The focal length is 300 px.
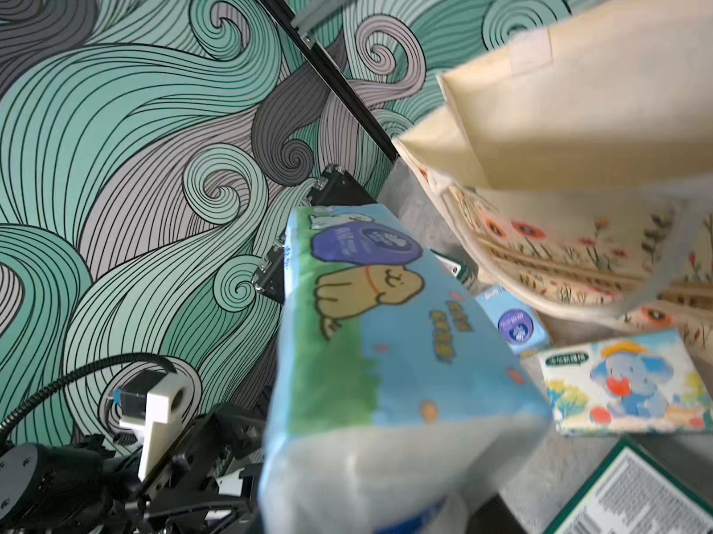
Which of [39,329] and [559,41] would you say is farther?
[39,329]

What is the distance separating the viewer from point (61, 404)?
1.888 ft

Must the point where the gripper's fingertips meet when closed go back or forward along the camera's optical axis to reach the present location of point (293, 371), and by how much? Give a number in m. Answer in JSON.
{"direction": "back", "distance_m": 0.033}

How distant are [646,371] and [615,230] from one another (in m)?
0.195

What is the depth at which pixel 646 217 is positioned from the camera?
179mm

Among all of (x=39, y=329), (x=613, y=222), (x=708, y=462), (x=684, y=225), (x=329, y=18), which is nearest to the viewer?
(x=684, y=225)

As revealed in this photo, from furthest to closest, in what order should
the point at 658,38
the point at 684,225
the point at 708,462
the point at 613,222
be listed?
the point at 708,462, the point at 658,38, the point at 613,222, the point at 684,225

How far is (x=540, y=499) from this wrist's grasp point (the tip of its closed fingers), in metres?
0.374

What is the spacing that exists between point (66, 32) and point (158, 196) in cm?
25.0

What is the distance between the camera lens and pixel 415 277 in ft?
0.314

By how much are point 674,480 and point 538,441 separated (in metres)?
0.349

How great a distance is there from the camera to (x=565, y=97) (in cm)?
31.5

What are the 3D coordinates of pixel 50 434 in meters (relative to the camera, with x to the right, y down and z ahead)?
(-0.539, 0.277, 0.574)

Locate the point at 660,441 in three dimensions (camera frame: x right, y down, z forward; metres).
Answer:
(0.327, 0.176, 0.301)

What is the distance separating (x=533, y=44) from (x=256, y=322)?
0.728 m

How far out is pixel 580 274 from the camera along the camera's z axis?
26.9 centimetres

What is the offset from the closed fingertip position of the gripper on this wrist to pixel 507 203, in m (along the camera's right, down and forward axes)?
(0.116, -0.098, 0.141)

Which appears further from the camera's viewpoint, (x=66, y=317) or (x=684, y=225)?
(x=66, y=317)

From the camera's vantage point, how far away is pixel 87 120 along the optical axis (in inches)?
20.94

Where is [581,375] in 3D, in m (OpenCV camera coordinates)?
(0.258, 0.117, 0.327)

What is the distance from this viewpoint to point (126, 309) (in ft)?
2.001

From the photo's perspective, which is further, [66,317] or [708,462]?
[66,317]

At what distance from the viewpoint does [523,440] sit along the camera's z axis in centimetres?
5.8

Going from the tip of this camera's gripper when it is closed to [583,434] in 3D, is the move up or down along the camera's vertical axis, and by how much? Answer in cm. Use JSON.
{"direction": "down", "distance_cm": 12.2}

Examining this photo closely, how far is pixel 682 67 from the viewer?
243 mm

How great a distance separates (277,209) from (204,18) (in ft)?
1.208

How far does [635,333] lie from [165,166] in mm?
800
